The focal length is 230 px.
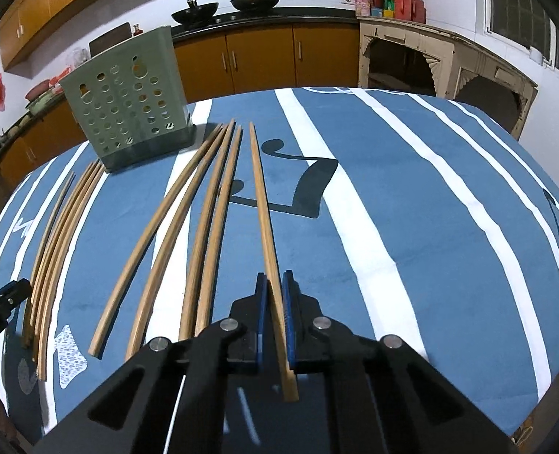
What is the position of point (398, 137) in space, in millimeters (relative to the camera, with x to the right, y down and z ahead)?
(139, -103, 228)

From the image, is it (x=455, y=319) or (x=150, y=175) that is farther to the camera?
(x=150, y=175)

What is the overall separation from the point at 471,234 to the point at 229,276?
0.618 feet

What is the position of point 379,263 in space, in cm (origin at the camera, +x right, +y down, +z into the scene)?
(6.2, 2.3, 13.3)

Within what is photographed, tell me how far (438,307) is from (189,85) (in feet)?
4.766

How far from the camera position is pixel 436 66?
1.663 feet

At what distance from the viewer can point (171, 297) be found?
4.97 inches

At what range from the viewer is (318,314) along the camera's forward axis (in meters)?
0.089

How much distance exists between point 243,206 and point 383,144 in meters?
0.164

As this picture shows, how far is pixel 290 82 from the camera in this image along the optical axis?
1.183 m

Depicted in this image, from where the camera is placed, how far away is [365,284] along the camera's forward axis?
12.5cm

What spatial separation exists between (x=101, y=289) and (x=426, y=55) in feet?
3.393

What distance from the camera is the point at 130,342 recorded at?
102mm

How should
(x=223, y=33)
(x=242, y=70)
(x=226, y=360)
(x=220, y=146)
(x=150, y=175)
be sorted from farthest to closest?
(x=242, y=70), (x=223, y=33), (x=220, y=146), (x=150, y=175), (x=226, y=360)

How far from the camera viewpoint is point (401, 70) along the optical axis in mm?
1091

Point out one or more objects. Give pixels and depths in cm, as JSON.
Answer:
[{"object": "blue striped tablecloth", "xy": [405, 222], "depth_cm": 15.1}]

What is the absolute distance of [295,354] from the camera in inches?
2.70

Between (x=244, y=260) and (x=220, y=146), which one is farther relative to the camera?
(x=220, y=146)
